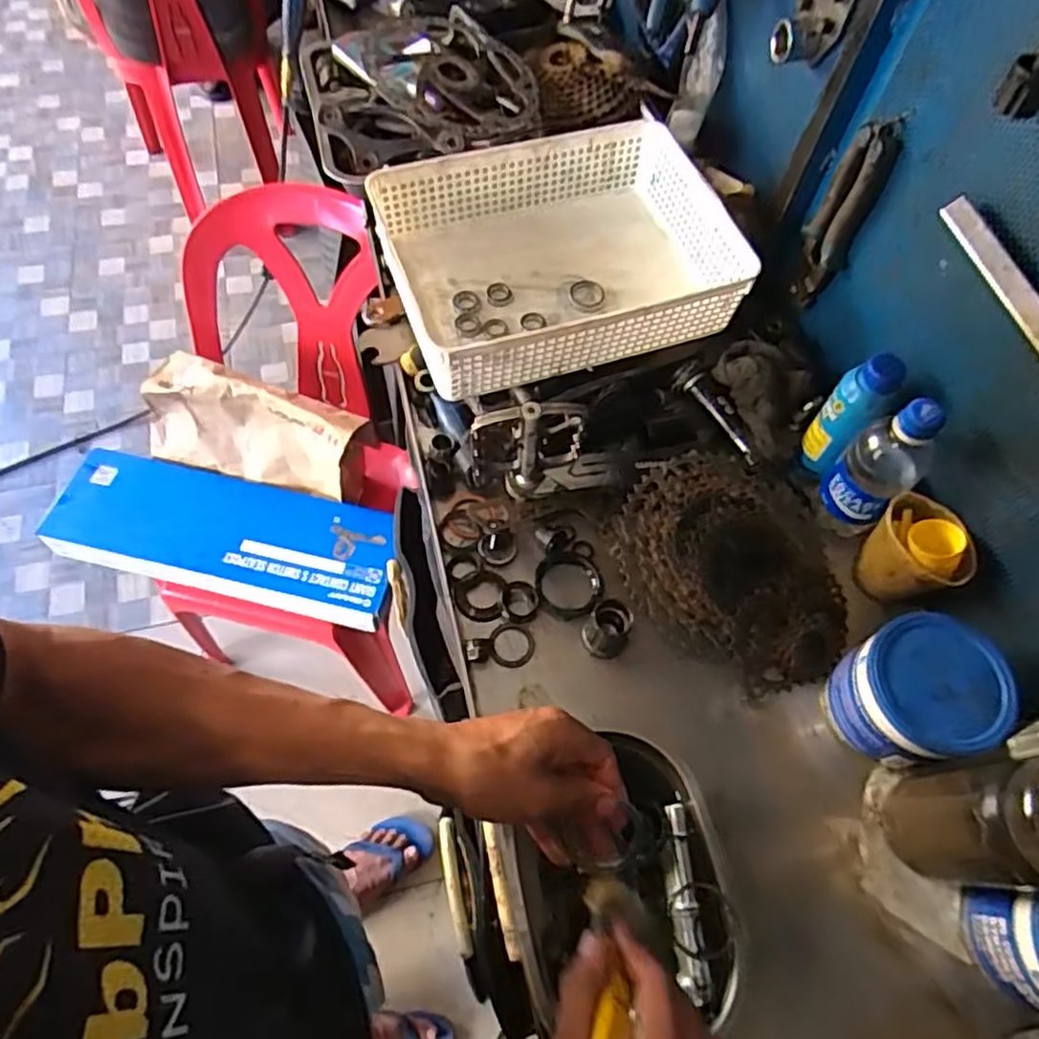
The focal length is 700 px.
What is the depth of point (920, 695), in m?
0.506
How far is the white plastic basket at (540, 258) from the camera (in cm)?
71.8
